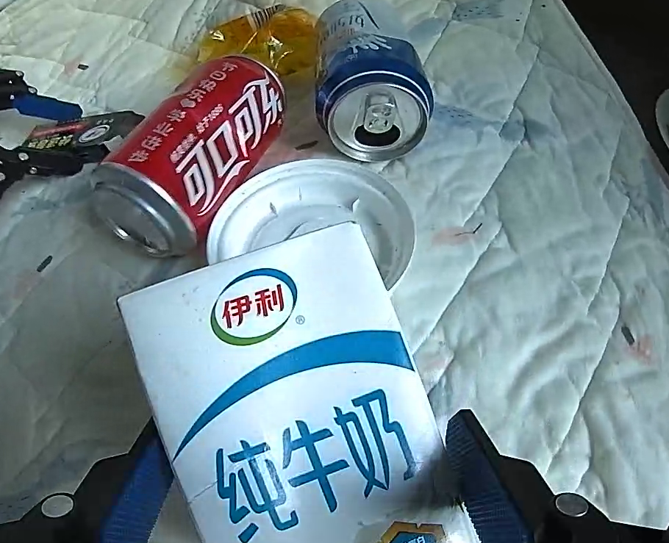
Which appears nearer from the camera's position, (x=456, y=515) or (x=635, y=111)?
(x=456, y=515)

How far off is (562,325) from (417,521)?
12.9 cm

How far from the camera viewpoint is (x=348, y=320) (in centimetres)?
10.4

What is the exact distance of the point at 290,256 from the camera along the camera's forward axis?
10.7cm

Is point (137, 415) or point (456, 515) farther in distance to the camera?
point (137, 415)

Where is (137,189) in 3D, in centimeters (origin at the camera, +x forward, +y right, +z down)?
(18.3, -8.6, -3.7)

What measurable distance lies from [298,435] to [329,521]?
0.02m

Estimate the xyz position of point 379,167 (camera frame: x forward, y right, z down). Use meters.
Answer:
(0.251, 0.026, -0.059)

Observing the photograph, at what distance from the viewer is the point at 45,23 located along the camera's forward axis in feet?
1.10

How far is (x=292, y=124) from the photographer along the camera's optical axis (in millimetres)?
283

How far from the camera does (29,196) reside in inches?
11.23

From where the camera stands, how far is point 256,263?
0.347ft

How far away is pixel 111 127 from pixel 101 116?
25mm

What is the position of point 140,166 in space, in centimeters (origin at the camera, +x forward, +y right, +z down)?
(18.1, -8.3, -4.7)

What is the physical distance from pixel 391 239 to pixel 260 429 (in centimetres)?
14.3

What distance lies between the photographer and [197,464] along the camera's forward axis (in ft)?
0.30

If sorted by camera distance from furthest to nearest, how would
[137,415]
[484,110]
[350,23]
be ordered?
[484,110] → [350,23] → [137,415]

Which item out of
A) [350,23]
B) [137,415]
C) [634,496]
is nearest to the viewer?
[634,496]

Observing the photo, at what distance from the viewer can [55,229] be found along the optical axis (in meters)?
0.26

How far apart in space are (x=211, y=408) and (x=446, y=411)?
10.7cm

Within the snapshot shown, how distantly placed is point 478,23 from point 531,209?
0.17 m

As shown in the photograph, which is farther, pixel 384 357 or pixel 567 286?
pixel 567 286

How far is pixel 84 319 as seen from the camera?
0.21 metres
